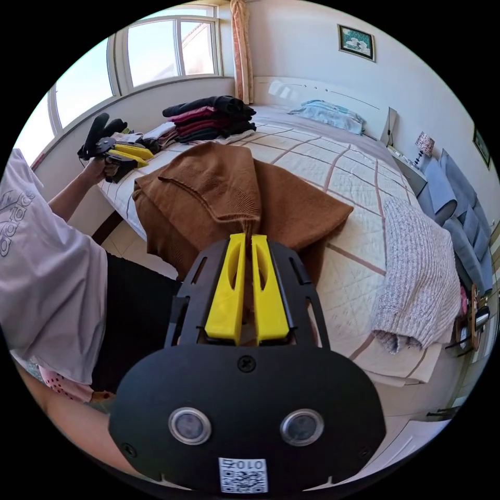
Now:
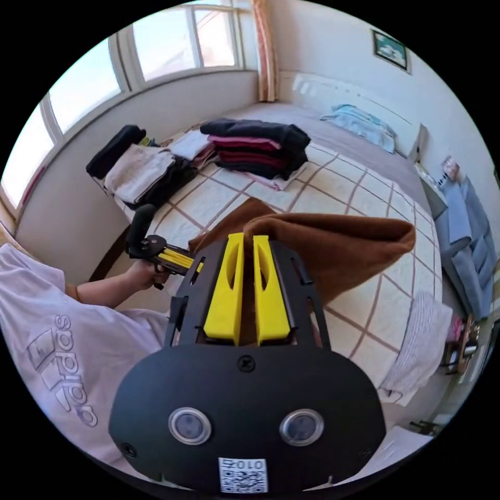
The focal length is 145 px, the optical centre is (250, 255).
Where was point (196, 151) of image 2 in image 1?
[161, 132]
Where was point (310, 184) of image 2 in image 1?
[252, 142]
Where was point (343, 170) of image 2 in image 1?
[293, 135]
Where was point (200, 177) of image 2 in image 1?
[162, 151]
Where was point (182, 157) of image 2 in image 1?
[150, 137]
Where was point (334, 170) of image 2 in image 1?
[282, 135]
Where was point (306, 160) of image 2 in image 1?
[253, 129]
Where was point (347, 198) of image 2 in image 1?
[289, 147]
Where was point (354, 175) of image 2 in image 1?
[304, 138]
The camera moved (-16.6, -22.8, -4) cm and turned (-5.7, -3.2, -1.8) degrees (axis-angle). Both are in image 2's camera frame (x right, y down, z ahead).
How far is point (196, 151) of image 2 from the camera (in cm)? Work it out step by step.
Same point in image 1: (161, 132)
Lens distortion: too large to triangulate
Depth by eye ≈ 46.7 cm
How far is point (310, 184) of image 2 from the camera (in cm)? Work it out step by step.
Same point in image 1: (252, 142)
Lens distortion: too large to triangulate
Depth by eye ≈ 45.6 cm
